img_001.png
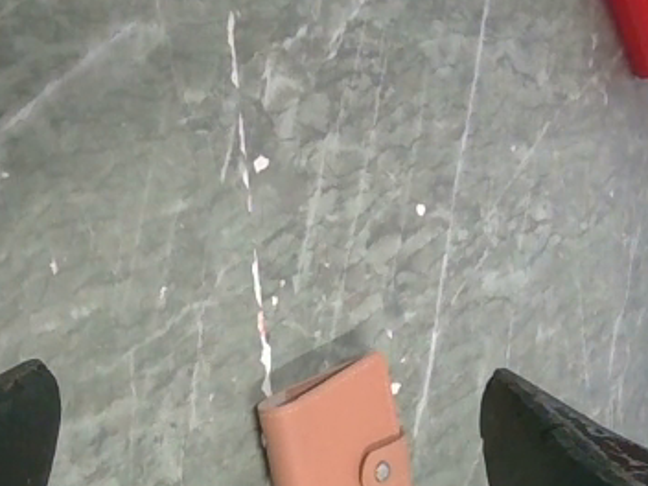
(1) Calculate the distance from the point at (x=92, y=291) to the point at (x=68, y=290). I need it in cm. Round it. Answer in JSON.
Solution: {"result_cm": 1}
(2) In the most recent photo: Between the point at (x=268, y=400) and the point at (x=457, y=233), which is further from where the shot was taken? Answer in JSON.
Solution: {"result": "point at (x=457, y=233)"}
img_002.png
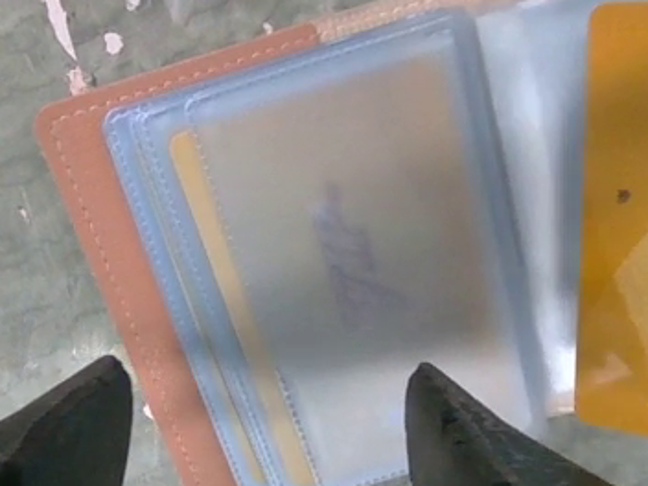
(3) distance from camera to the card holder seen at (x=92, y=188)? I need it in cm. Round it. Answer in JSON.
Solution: {"result_cm": 16}
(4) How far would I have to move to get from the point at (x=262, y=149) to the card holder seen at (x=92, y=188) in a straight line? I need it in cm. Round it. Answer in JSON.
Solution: {"result_cm": 4}
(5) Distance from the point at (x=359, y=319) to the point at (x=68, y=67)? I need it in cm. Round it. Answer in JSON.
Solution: {"result_cm": 8}
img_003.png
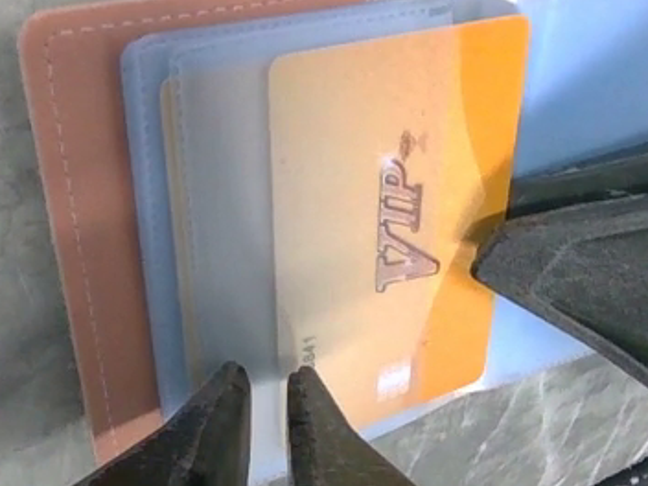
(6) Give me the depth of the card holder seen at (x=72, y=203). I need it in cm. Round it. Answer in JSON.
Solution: {"result_cm": 12}
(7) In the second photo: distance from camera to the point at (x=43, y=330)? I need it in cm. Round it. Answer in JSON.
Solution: {"result_cm": 17}
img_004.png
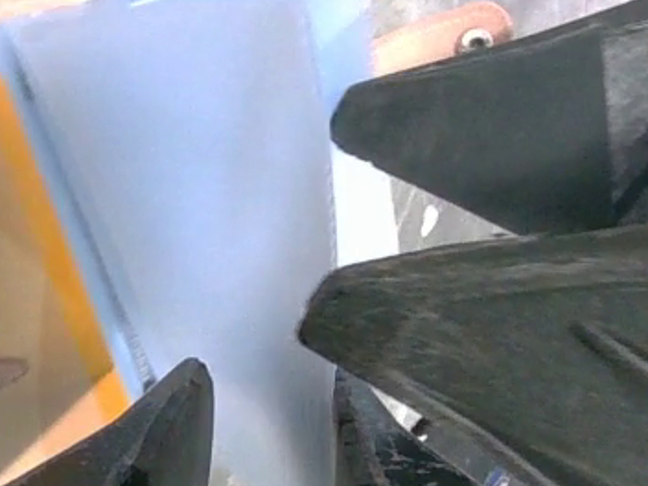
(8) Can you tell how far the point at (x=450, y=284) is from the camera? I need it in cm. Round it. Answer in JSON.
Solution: {"result_cm": 10}
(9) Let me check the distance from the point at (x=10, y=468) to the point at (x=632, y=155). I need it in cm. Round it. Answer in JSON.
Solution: {"result_cm": 14}
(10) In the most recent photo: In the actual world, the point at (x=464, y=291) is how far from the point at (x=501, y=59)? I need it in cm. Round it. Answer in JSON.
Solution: {"result_cm": 7}
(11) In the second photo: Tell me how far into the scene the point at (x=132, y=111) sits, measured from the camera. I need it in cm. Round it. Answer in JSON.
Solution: {"result_cm": 15}
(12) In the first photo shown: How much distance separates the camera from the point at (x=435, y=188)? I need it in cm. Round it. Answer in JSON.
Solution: {"result_cm": 44}
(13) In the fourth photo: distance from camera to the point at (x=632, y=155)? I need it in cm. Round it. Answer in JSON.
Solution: {"result_cm": 16}
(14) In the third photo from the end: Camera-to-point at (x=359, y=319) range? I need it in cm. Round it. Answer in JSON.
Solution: {"result_cm": 17}
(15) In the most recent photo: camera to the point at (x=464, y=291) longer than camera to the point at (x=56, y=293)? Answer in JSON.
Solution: {"result": false}
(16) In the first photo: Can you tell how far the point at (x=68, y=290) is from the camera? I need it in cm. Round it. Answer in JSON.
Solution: {"result_cm": 28}
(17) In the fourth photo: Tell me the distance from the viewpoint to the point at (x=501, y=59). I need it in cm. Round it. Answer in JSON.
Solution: {"result_cm": 16}
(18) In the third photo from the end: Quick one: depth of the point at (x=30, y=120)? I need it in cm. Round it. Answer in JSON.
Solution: {"result_cm": 16}
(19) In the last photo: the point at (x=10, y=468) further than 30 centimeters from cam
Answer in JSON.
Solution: {"result": false}
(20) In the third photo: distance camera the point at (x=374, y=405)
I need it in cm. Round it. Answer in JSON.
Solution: {"result_cm": 17}
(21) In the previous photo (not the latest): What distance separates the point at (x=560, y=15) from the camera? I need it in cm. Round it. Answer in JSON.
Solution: {"result_cm": 16}
